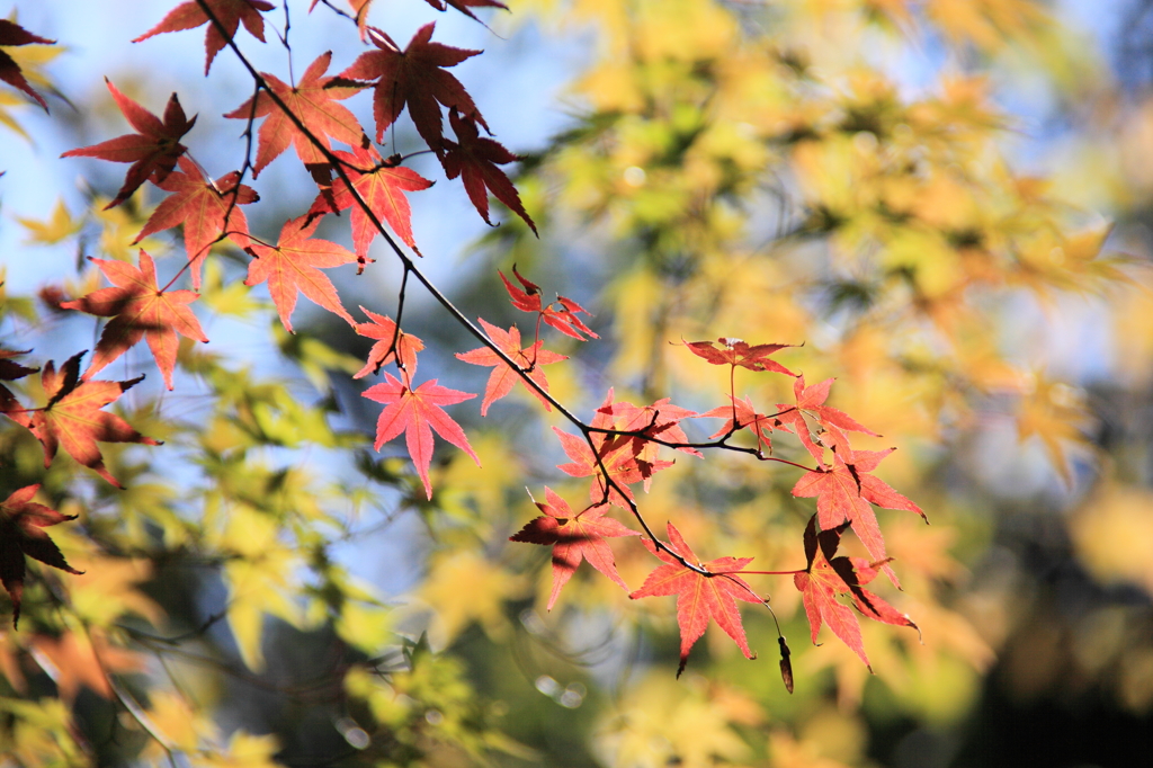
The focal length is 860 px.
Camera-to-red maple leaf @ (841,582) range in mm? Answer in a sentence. The camera depth at the red maple leaf @ (841,582) is 303 mm.
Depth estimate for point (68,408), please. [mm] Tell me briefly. Looking through the camera, point (68,408) is about 319 mm away.
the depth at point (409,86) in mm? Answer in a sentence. From the viewpoint of this photo, point (409,86) is 286 mm away.
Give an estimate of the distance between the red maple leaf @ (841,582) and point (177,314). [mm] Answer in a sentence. Going straight from the red maple leaf @ (841,582) to point (177,314) covers 262 mm.
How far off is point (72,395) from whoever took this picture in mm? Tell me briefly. The depth of point (72,395) is 317 mm.
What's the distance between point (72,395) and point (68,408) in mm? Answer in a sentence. The segment joining point (72,395) and point (68,408) has a length of 5 mm.
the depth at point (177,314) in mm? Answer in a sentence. As far as I can tell, point (177,314) is 325 mm from the camera.
